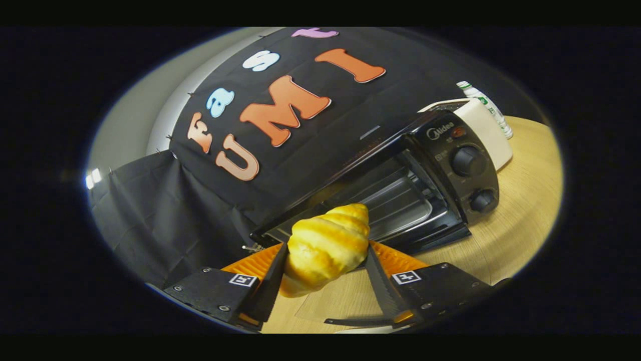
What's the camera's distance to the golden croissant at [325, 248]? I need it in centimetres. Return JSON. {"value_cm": 11.4}
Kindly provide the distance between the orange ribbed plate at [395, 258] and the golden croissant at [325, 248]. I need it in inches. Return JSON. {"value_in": 2.1}
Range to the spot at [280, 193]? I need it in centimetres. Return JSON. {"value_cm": 84.8}
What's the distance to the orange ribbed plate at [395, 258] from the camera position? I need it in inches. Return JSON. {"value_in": 3.9}
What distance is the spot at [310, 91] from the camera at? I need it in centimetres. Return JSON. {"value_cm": 56.0}
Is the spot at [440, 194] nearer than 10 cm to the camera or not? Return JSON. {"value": false}
